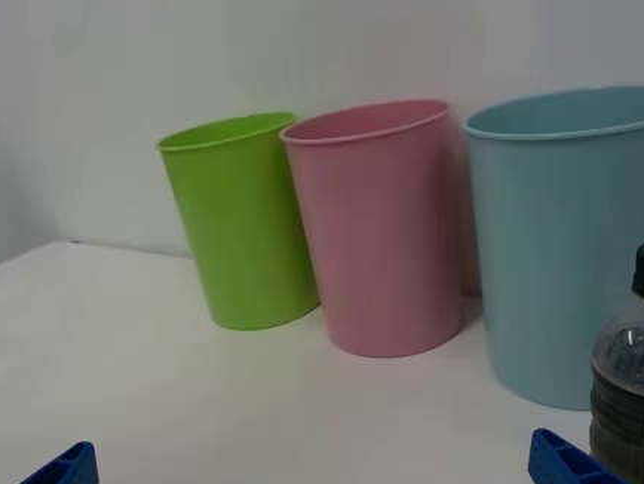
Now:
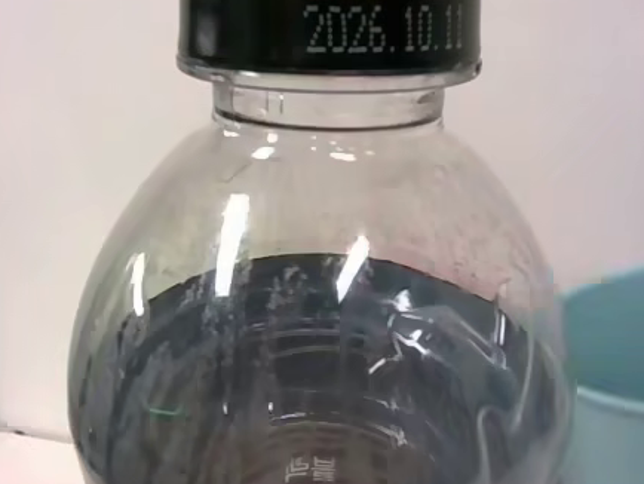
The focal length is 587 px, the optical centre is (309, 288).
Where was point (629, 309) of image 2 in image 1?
[544, 111]
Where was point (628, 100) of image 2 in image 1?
out of view
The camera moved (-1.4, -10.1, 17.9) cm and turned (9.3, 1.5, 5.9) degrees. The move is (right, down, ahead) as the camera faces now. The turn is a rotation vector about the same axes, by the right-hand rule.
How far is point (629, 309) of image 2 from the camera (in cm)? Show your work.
In image 1: (544, 111)
Lens distortion: small
Corrected for the turn = (544, 111) rotated by (-9.3, -1.5, -5.9) degrees = (504, 191)
Parallax in x = 504 − 629 = -125 px
Pixels from centre = 504 − 309 = 195 px
Depth = (focal length × move right − pixels from centre × move ahead) / parallax = (587 × (-1.4) − 195 × 17.9) / (-125) = (-821.8 − 3490.5) / (-125) = -4312.3 / (-125) = 34.5 cm
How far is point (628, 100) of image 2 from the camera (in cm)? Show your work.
In image 1: out of view, so can't triangulate
Depth ≈ 33.5 cm
